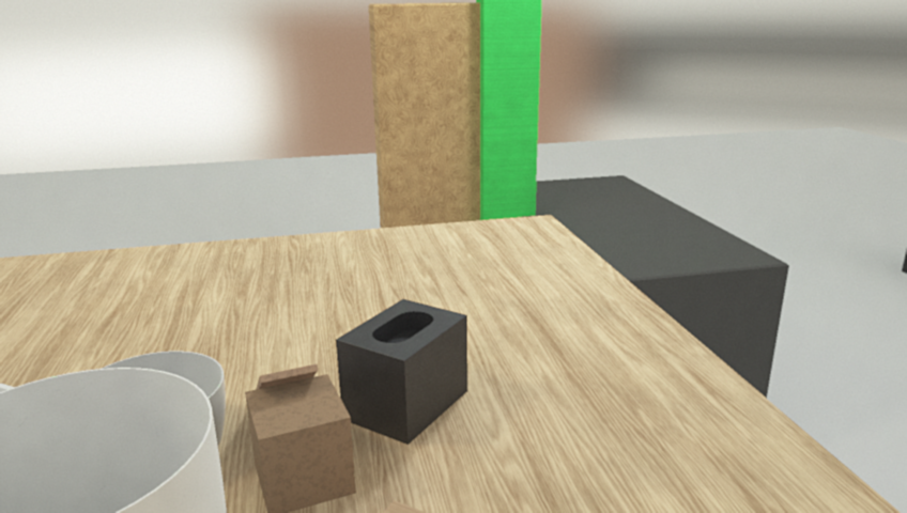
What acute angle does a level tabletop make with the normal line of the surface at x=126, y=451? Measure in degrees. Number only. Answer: 1
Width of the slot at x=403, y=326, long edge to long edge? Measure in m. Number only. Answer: 0.034
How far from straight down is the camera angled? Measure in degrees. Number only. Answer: 69
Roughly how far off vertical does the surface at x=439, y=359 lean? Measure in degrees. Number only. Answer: 0
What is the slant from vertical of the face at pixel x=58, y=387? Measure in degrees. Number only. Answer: 0
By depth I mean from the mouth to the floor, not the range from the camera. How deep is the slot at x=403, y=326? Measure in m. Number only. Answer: 0.018
